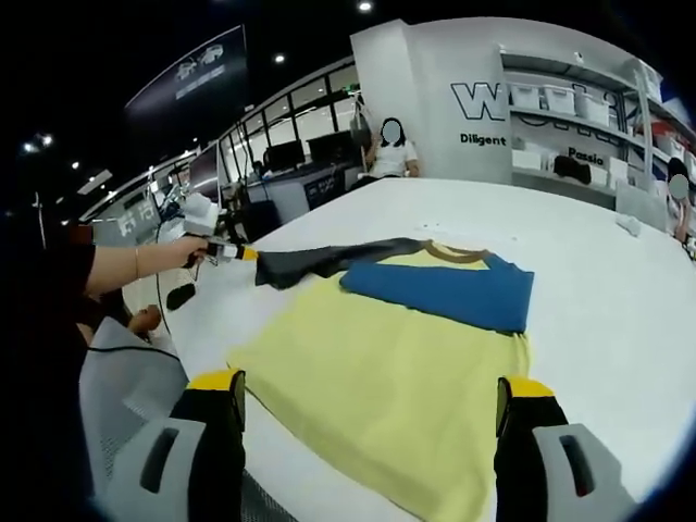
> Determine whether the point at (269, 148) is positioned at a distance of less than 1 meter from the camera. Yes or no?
no
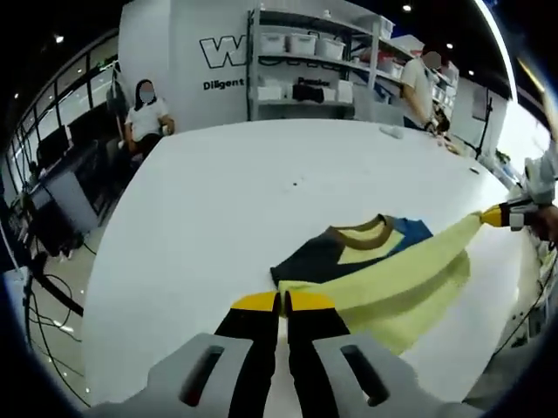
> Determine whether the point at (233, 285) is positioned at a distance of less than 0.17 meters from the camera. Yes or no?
no
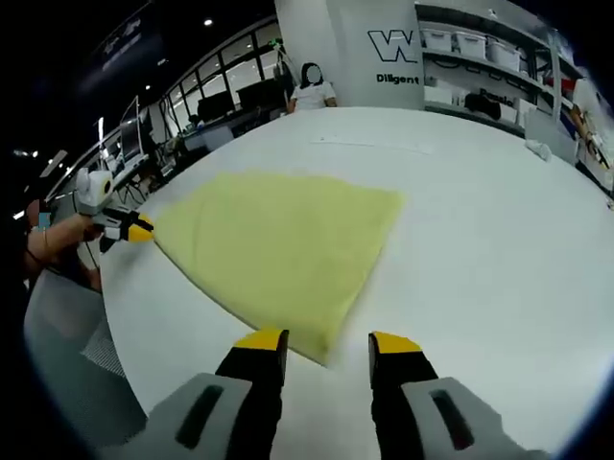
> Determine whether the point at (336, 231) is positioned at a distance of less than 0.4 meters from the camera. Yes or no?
yes
